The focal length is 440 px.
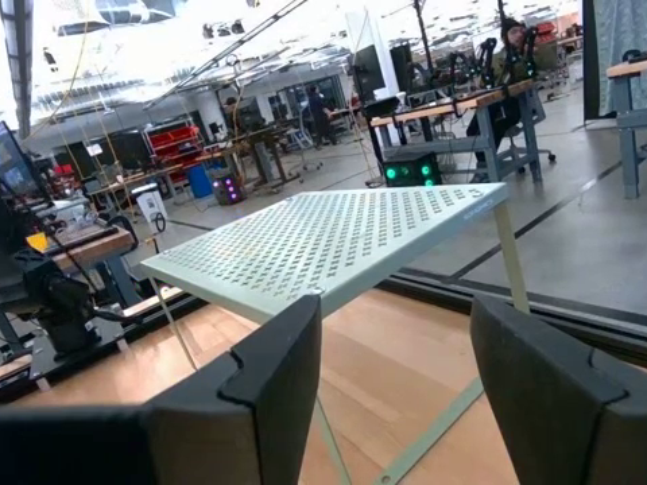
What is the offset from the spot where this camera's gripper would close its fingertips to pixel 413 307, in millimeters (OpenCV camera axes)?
(90, 61, 416)

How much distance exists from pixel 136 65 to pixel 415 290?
4568 mm

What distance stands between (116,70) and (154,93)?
0.368 meters

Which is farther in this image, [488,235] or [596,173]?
[596,173]

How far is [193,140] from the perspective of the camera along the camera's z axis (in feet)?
15.544

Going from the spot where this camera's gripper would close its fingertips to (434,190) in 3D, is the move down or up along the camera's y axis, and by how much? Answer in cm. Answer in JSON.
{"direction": "up", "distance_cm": 6.5}

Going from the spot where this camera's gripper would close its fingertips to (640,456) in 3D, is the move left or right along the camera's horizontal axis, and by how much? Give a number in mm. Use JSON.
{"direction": "right", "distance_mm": 18}

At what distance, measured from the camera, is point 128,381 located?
58.0cm

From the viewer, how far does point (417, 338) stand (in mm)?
459

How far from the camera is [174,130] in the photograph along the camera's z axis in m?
4.649

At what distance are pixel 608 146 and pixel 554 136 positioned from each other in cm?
97.5

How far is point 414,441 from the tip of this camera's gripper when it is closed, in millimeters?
265

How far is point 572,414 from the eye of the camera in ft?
0.206

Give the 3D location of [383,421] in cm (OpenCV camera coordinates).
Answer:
(5.1, 14.9, 36.2)

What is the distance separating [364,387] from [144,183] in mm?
4904

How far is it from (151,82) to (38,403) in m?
4.381

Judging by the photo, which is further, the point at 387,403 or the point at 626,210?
the point at 626,210

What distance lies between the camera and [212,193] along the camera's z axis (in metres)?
4.901

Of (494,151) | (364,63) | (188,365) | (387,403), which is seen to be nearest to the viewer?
(387,403)

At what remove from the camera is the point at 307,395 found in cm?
8.9

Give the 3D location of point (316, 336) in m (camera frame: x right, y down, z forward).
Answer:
(-0.001, 0.020, 0.094)

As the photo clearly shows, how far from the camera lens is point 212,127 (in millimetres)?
4739

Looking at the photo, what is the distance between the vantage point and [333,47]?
4.572 m

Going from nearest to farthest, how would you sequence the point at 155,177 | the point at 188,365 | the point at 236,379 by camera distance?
the point at 236,379 < the point at 188,365 < the point at 155,177

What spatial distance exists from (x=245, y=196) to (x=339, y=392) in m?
4.550

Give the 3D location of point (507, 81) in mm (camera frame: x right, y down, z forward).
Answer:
(1421, -1244, 3244)
